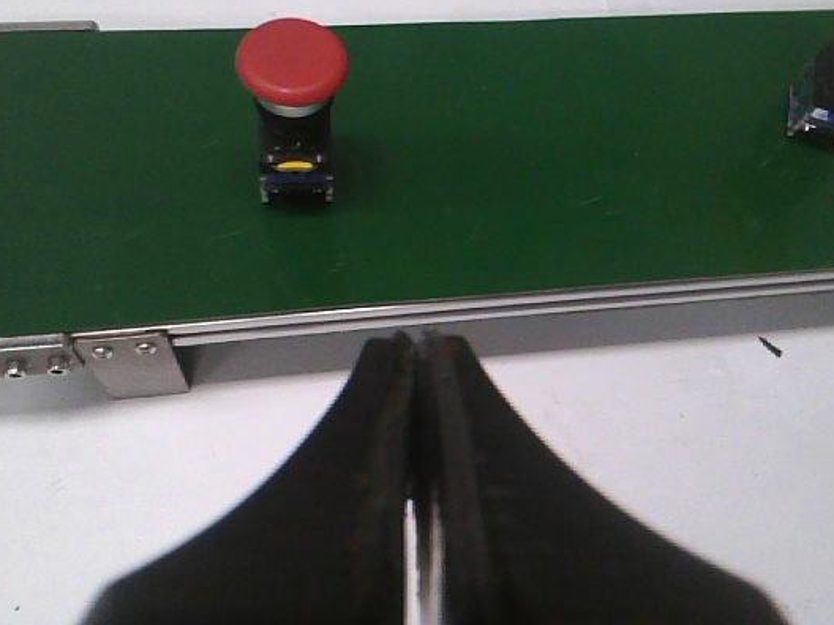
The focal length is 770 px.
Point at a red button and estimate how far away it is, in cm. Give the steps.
Pixel: (291, 60)
Edge pixels: (236, 63), (348, 63)
Apparent size = 348 - 236 = 112 px
True size ≈ 3.8 cm
Distance = focal length * true size / apparent size = 770 * 3.8 / 112 = 26.1 cm
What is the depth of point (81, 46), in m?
0.353
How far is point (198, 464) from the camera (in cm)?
33.3
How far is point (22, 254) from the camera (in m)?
0.298
